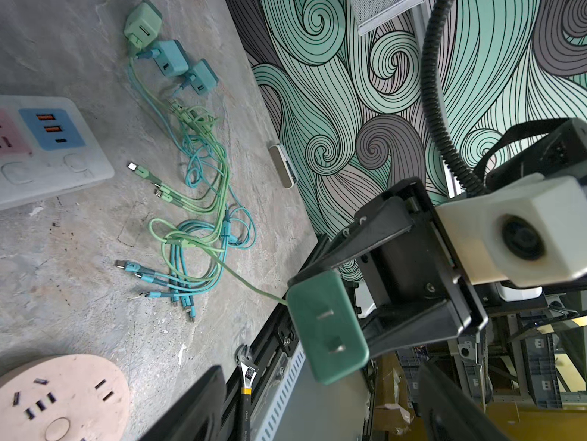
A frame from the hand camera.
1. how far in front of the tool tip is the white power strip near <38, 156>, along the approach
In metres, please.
0.163
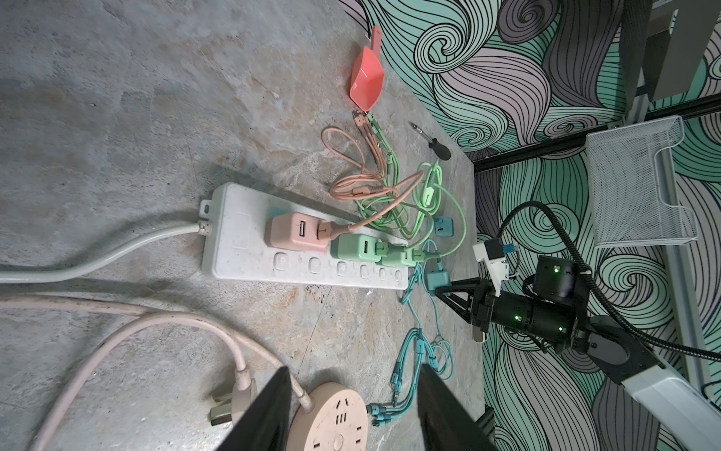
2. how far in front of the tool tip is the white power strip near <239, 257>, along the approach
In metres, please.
0.125
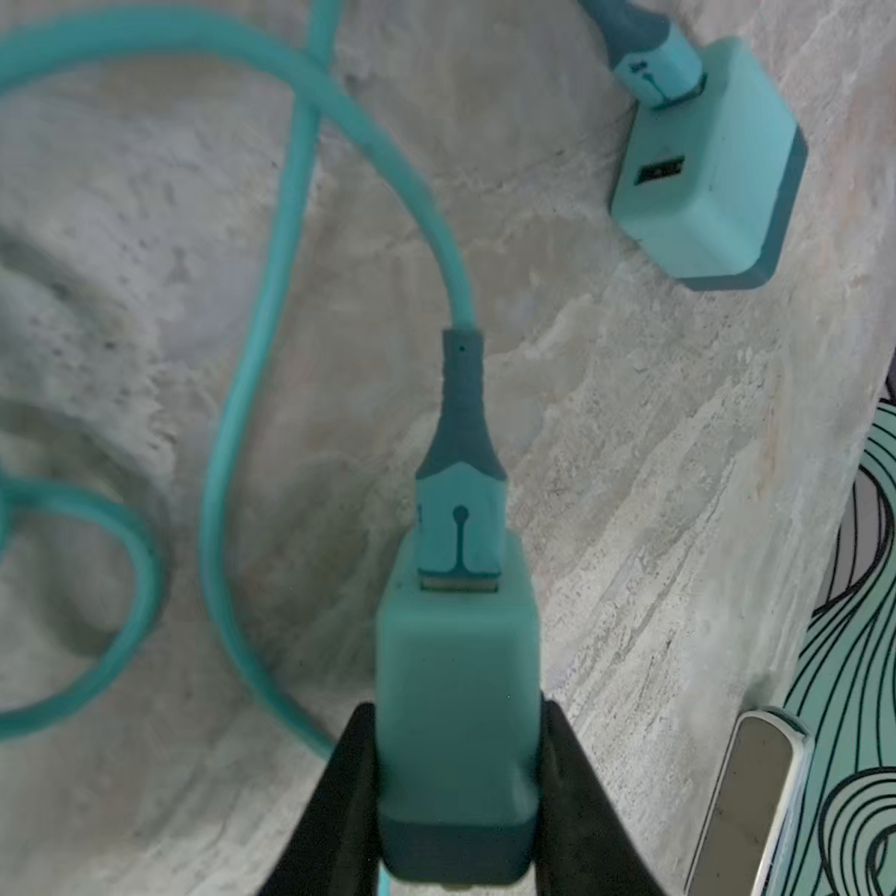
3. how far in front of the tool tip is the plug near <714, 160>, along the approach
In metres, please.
0.067
